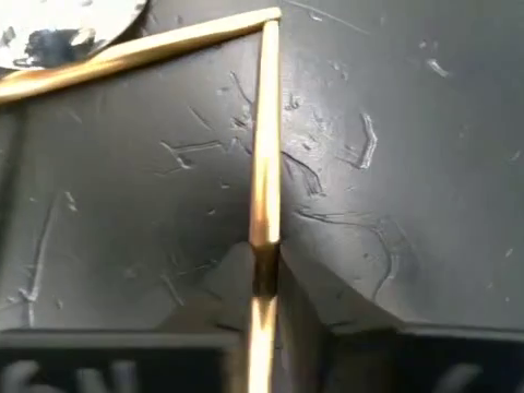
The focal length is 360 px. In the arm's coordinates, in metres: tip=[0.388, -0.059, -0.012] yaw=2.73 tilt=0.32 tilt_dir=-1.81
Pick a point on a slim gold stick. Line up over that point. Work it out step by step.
Slim gold stick: at (262, 207)
Spot straight below the gripper: (258, 258)
Gap right in the picture ≈ 0.000 m
Gap up in the picture ≈ 0.017 m
Picture right, in the arm's axes = (cos(yaw), sin(yaw)) = (cos(2.73), sin(2.73)) = (-0.916, 0.400)
Picture up, in the arm's axes = (-sin(yaw), cos(yaw)) = (-0.400, -0.916)
Move = gap right × picture right + gap up × picture up = 0.000 × (-0.916, 0.400) + 0.017 × (-0.400, -0.916) = (-0.007, -0.016) m
Target = tip + move = (0.388, -0.059) + (-0.007, -0.016) = (0.381, -0.075) m
Distance to move = √((-0.007)² + (-0.016)²) = 0.017 m
Already lined up (within 0.02 m)? 0.017 < 0.02, so yes
